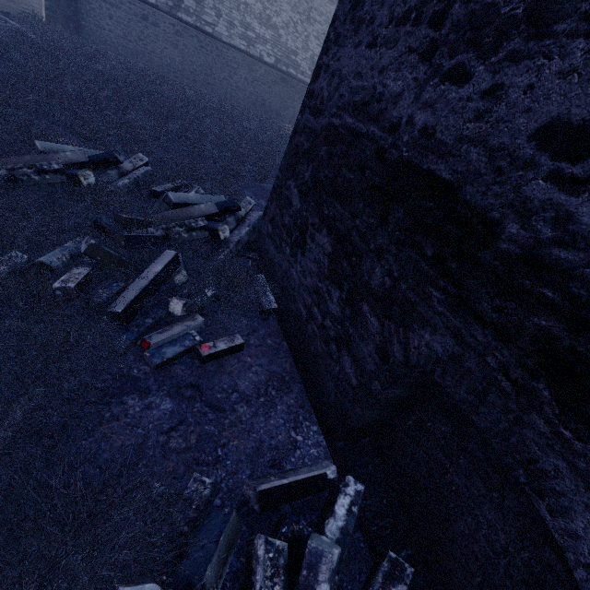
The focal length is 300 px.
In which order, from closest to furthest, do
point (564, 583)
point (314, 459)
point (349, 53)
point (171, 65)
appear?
point (564, 583)
point (314, 459)
point (349, 53)
point (171, 65)

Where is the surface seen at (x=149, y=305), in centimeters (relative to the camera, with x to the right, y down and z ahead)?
(-157, 11, 319)

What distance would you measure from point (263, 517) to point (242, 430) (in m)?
0.67

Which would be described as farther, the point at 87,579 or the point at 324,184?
the point at 324,184

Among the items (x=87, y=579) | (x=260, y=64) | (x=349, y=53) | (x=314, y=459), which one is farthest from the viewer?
(x=260, y=64)

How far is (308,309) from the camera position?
334 cm

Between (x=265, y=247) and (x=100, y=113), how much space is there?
6096 millimetres

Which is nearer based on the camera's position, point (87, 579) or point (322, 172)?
point (87, 579)

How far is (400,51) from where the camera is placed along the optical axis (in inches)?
94.0

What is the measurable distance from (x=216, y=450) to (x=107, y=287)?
6.23ft

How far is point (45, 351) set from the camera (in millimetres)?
2193

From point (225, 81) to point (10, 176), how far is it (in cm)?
1974

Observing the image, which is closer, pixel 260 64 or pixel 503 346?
pixel 503 346

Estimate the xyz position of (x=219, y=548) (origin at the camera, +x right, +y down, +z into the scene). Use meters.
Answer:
(-0.44, 1.50, 1.74)

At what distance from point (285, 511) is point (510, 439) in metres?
1.70

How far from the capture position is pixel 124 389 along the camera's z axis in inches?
99.9

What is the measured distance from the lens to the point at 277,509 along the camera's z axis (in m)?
2.29

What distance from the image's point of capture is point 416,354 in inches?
80.0

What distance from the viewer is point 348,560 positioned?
2203 millimetres

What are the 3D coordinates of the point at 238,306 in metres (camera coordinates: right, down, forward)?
(-0.71, 0.14, 3.69)

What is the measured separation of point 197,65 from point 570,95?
22410mm

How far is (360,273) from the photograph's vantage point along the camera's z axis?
259 centimetres

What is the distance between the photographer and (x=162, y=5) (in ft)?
52.4
